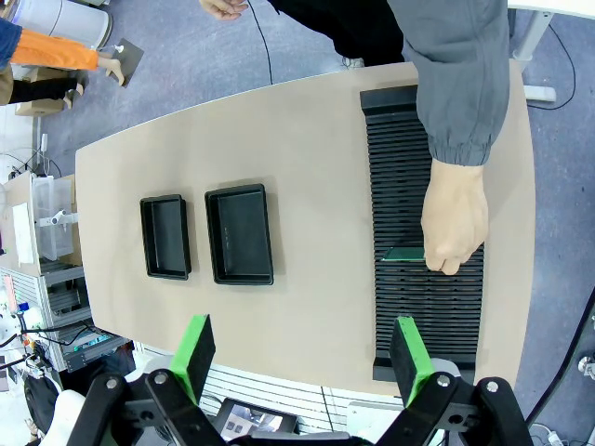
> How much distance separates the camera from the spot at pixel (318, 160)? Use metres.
Close to 0.579 metres.
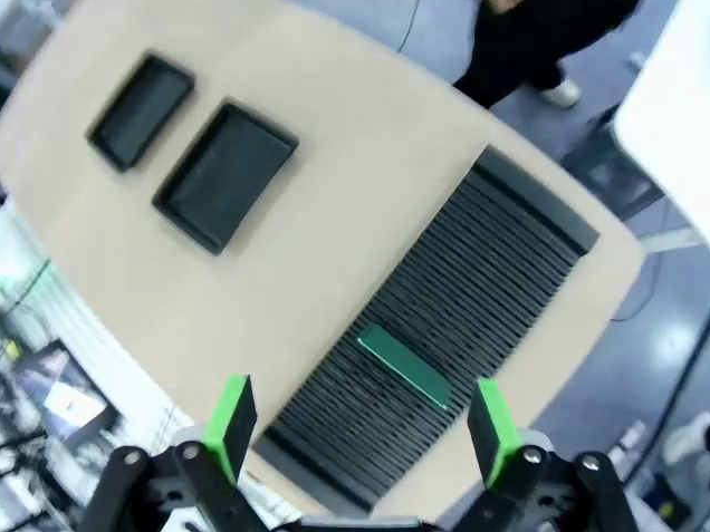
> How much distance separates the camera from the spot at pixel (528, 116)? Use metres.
Close to 1.362 metres.
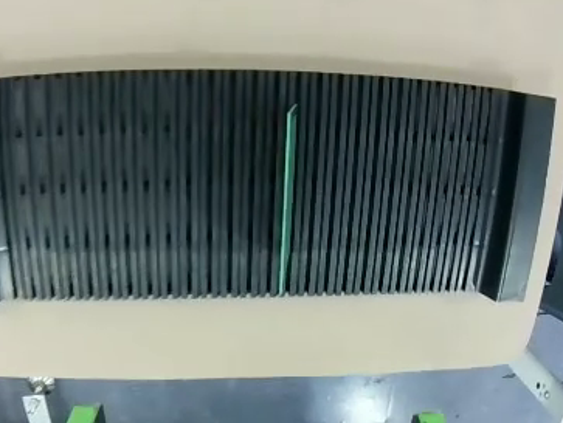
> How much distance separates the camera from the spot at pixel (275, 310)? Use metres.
Close to 0.474 metres.
